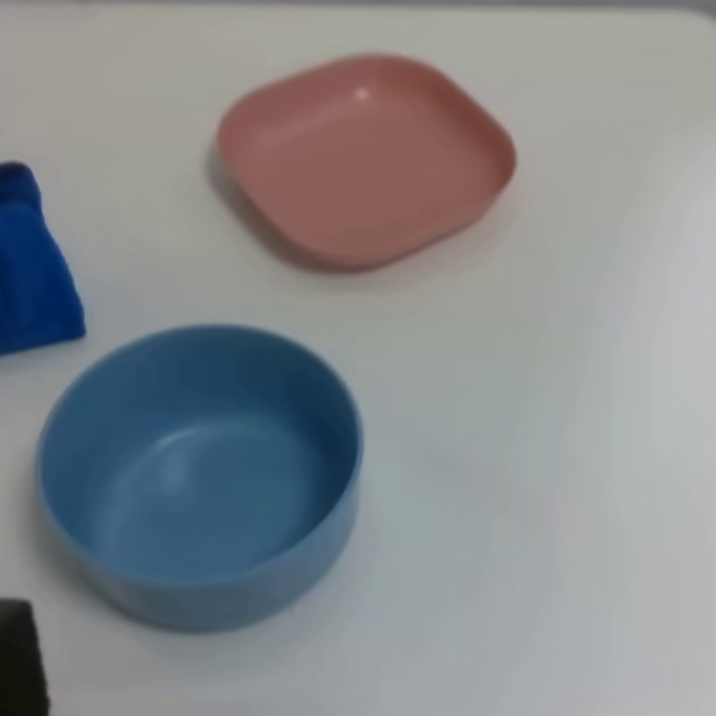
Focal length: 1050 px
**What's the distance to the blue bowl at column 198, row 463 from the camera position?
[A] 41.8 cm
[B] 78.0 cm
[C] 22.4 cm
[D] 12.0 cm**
A

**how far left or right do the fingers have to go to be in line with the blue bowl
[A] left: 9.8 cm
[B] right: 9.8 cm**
A

